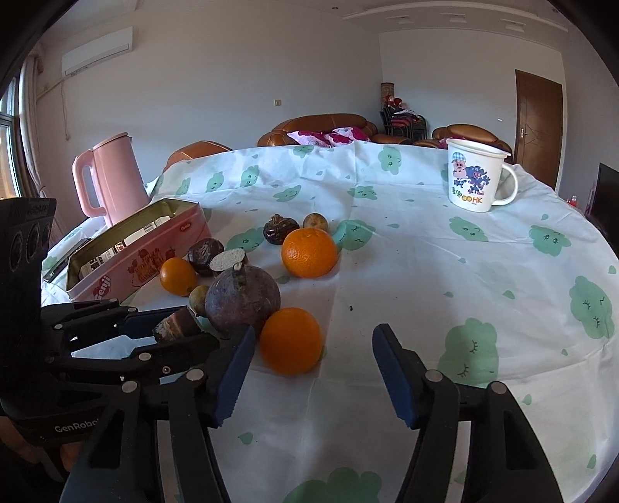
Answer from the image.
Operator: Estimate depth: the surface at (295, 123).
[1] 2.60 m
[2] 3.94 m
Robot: [1] 2.60 m
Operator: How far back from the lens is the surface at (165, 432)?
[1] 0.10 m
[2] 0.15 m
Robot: [1] 0.10 m
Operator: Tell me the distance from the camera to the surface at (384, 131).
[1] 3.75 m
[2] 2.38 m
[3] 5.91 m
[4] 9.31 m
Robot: [1] 3.75 m
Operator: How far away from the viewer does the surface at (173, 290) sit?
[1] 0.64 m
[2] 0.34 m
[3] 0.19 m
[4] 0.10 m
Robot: [3] 0.19 m
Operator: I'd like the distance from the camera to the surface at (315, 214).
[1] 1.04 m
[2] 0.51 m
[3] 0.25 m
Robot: [3] 0.25 m
